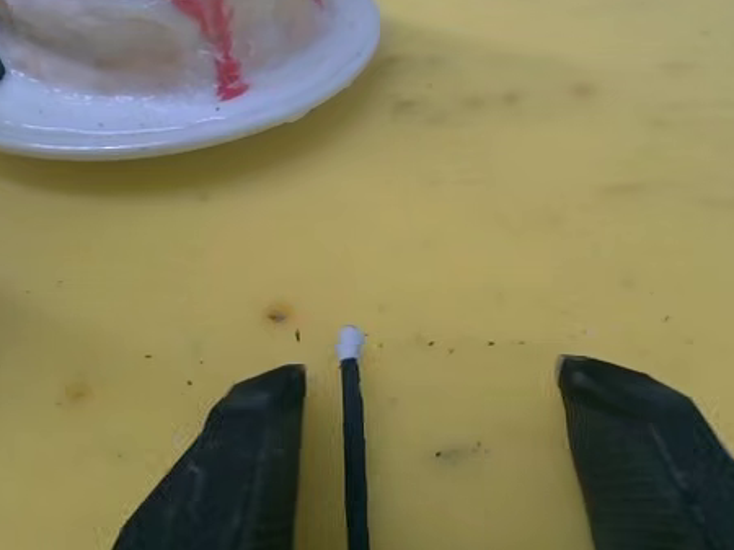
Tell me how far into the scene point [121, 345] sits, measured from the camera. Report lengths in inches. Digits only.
5
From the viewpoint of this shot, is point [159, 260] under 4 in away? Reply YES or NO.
NO
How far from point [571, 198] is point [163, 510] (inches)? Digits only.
5
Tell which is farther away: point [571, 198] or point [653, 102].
point [653, 102]
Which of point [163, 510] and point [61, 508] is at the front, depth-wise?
point [163, 510]
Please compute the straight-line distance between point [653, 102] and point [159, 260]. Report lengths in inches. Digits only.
5
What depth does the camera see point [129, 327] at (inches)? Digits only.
5
